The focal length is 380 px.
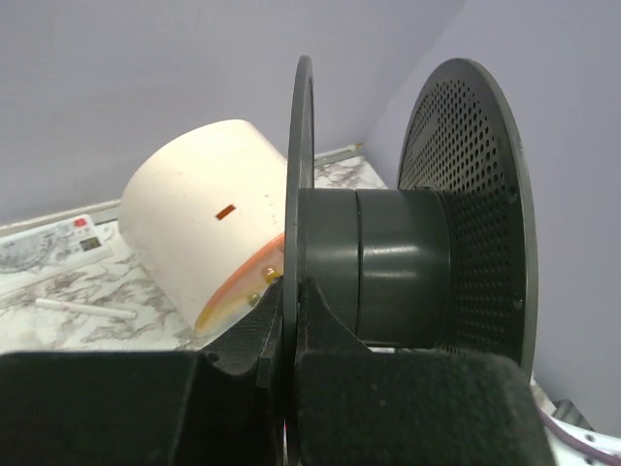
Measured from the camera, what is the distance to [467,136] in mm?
150

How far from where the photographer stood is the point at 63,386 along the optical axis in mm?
31

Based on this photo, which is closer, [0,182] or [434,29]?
[0,182]

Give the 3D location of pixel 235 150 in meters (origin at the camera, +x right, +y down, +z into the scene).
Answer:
(-0.091, -0.100, 0.440)

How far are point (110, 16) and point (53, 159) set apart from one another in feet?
0.69

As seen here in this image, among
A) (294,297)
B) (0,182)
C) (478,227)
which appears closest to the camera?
(294,297)

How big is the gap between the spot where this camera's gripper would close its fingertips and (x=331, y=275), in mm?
16

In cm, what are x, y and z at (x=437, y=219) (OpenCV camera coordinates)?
(5.4, -0.8, 16.6)

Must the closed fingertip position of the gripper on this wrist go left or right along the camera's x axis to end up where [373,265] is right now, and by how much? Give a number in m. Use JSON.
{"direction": "right", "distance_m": 0.031}

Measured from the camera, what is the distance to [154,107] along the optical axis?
1.650 feet

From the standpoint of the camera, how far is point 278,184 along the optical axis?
17.46 inches

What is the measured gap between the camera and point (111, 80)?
43.3 cm

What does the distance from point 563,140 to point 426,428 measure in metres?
0.80

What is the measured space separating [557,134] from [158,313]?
28.94 inches

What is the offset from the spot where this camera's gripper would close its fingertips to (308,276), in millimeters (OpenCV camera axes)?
(4, -3, 6)

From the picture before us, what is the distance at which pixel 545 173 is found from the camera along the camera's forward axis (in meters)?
0.70

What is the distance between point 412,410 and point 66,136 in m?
0.55

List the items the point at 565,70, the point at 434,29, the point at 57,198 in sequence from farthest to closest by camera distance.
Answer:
the point at 434,29 → the point at 565,70 → the point at 57,198

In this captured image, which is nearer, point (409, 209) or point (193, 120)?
point (409, 209)

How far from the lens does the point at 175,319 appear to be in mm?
565

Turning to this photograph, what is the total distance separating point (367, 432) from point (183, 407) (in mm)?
18

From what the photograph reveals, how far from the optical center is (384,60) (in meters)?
0.73

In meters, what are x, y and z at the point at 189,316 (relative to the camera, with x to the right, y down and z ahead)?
(-0.146, 0.094, 0.448)

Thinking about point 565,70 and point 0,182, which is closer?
point 0,182

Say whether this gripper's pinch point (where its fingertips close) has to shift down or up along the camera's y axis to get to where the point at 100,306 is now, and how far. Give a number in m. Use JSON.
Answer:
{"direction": "down", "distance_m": 0.077}

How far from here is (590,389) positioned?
0.76 m

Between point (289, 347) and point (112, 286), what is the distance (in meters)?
0.53
